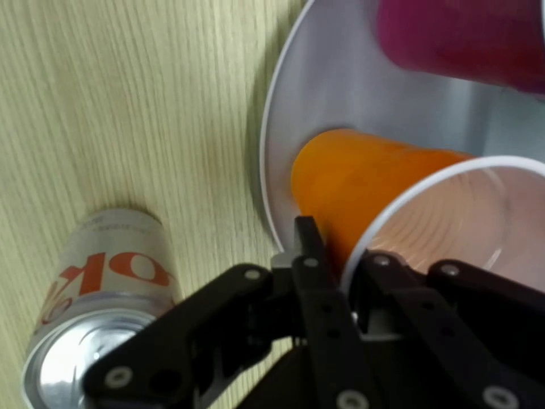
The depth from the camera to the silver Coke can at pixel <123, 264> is 156 mm.
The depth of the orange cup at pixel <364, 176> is 153 mm.
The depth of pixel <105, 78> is 204 mm.
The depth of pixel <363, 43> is 234 mm.
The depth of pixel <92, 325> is 131 mm.
